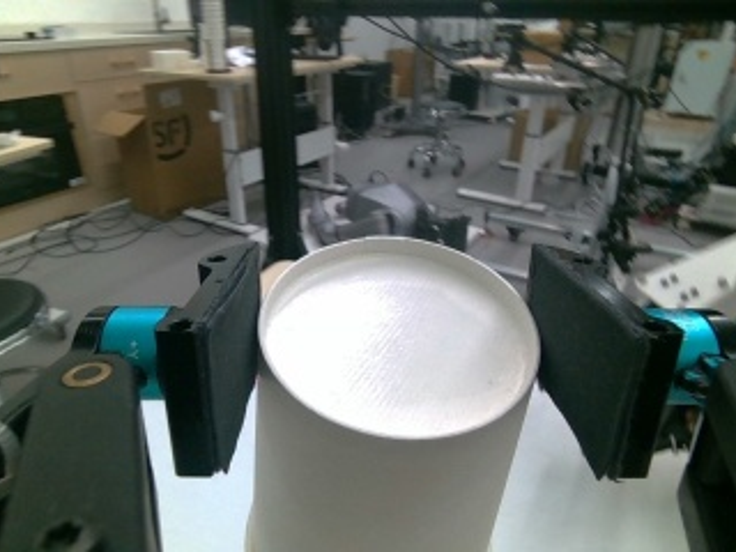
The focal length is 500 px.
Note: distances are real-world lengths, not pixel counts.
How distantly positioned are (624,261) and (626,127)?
43.1 centimetres

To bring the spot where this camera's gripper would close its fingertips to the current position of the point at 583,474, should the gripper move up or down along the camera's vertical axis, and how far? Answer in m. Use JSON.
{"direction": "down", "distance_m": 0.163}

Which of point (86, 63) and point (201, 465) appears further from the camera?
point (86, 63)

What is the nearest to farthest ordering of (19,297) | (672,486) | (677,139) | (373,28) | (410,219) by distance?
(672,486)
(19,297)
(410,219)
(677,139)
(373,28)

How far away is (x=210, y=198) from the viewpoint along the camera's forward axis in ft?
8.713

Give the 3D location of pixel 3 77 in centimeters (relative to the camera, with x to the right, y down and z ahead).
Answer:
(-158.1, -86.3, 209.0)

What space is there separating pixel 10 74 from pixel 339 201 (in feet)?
5.138

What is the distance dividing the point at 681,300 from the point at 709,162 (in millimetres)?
2702

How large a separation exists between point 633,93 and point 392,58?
155.90 inches

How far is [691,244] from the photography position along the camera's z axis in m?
2.359

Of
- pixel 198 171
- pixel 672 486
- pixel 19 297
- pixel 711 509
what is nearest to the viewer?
pixel 711 509

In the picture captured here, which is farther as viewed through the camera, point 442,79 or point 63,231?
point 442,79

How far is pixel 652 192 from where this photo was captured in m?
2.806

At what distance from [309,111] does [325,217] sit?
944 millimetres

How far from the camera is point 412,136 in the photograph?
4.118 meters

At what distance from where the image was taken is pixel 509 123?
4607 millimetres

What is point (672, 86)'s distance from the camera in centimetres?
457.7

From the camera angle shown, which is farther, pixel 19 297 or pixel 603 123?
pixel 603 123

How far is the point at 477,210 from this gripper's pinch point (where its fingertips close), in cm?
263.3

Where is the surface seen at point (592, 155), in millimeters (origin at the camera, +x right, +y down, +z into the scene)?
(1439, -777, 3253)

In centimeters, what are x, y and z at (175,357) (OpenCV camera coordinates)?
(-2.8, 1.2, 7.1)

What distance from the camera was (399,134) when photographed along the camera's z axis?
4166 mm

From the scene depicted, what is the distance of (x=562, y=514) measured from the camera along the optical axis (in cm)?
39.9

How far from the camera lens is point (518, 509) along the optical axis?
0.401 meters

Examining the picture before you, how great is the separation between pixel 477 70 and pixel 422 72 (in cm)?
237.8

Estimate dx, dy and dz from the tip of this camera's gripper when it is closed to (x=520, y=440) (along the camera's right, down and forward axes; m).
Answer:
(0.135, 0.144, 0.351)

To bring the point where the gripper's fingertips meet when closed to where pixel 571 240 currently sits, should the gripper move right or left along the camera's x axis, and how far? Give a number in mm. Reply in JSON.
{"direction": "right", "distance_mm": 881}
